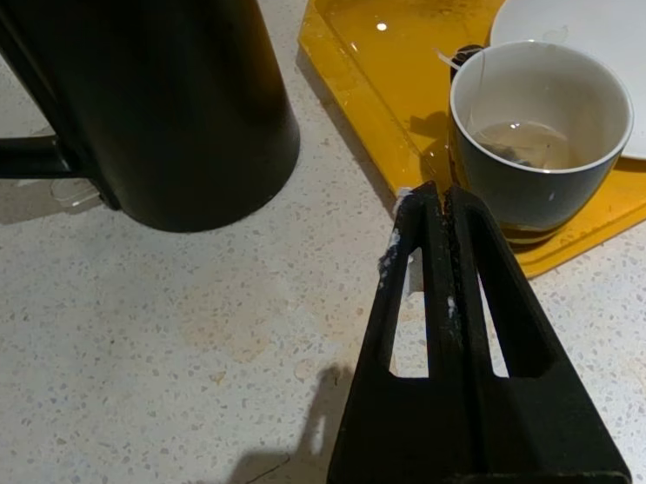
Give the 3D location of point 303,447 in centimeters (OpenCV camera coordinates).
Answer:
(-0.9, 10.7, 30.0)

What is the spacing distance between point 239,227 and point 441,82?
18.5cm

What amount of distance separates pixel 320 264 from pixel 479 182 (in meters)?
0.116

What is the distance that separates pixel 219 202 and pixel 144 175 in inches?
1.84

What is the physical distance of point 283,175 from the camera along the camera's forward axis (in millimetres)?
381

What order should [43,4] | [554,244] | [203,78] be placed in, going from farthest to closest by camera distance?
1. [554,244]
2. [203,78]
3. [43,4]

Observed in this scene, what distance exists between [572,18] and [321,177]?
0.792ft

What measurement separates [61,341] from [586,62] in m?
0.334

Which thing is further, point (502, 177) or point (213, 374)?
point (213, 374)

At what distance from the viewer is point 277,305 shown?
0.343m

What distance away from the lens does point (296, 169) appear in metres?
0.392

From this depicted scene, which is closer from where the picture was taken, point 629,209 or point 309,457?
point 309,457

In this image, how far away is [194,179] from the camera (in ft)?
1.107

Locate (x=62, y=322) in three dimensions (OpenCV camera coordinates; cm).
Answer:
(-15.2, 4.7, 35.4)

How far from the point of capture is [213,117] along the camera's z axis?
12.21 inches

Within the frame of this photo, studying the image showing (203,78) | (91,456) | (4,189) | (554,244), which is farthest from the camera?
(4,189)

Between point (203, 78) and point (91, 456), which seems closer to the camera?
point (203, 78)

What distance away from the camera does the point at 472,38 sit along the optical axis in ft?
1.433

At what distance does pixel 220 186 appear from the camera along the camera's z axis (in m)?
0.348

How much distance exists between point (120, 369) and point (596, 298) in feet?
0.909

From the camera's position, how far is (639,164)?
35.8 centimetres

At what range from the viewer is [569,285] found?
0.326 metres

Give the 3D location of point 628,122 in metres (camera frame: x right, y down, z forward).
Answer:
(0.148, -0.058, 0.256)
